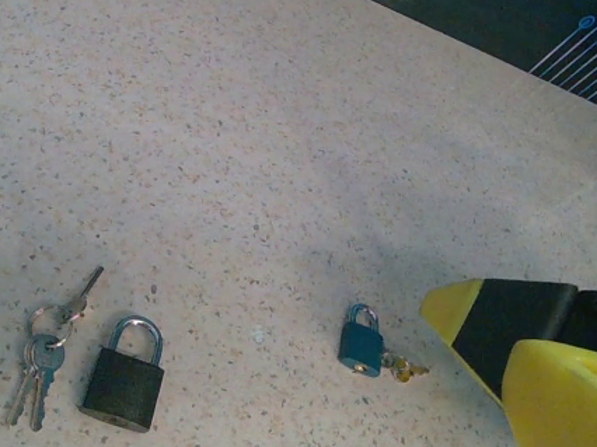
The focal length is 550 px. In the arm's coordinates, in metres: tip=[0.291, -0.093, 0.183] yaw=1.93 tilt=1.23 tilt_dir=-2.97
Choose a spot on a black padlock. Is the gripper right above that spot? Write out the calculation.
Black padlock: pixel (122, 381)
Going straight down, the gripper lands: below the picture
Gap right in the picture ≈ 0.026 m
Gap up in the picture ≈ 0.052 m
Picture right, in the arm's axes = (cos(yaw), sin(yaw)) = (cos(1.93), sin(1.93)) = (-0.352, 0.936)
Picture up, in the arm's axes = (-sin(yaw), cos(yaw)) = (-0.936, -0.352)
Move = gap right * picture right + gap up * picture up = 0.026 * (-0.352, 0.936) + 0.052 * (-0.936, -0.352) = (-0.058, 0.006) m
Target = tip + move = (0.291, -0.093) + (-0.058, 0.006) = (0.233, -0.087) m
Distance to move = sqrt((-0.058)^2 + 0.006^2) = 0.058 m
Lined up (within 0.02 m)? 0.058 >= 0.02, so no
